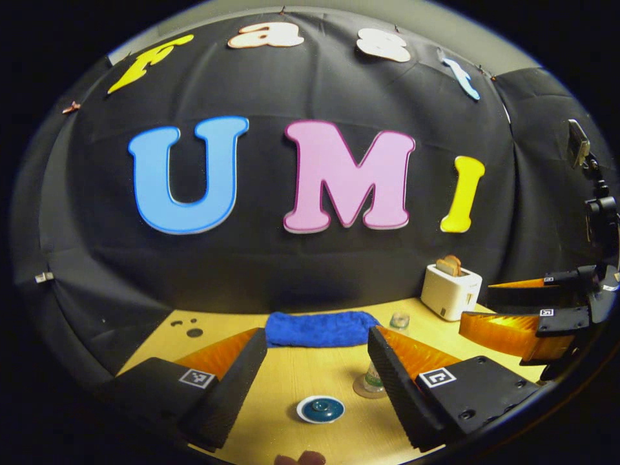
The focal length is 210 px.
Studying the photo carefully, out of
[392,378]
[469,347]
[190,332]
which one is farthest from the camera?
[190,332]

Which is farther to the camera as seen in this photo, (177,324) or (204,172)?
(177,324)

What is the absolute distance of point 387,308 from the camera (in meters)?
0.670

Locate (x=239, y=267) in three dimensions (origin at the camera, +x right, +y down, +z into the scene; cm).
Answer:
(-19.4, 10.8, 54.2)

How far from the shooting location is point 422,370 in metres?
0.067

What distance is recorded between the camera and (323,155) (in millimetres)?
474

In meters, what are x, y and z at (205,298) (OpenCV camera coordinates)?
(-0.338, 0.238, 0.579)

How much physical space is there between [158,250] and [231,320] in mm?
354

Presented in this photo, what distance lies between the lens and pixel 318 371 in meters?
0.389

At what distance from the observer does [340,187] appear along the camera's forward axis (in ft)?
1.660

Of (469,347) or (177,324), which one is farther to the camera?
(177,324)

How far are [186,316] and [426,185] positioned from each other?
940 millimetres

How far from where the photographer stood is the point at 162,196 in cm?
40.8

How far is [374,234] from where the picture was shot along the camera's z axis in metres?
0.567

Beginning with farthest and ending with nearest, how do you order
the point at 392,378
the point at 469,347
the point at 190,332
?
the point at 190,332 > the point at 469,347 > the point at 392,378

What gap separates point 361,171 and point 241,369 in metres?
0.518

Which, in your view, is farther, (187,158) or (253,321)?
(253,321)

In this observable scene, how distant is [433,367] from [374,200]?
506 mm

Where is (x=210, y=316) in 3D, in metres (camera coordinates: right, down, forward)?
(-0.354, 0.335, 0.625)

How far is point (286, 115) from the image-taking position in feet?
1.421

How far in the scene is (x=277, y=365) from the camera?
411 mm

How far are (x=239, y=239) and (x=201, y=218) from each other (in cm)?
11.5

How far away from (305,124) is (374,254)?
44.6 centimetres
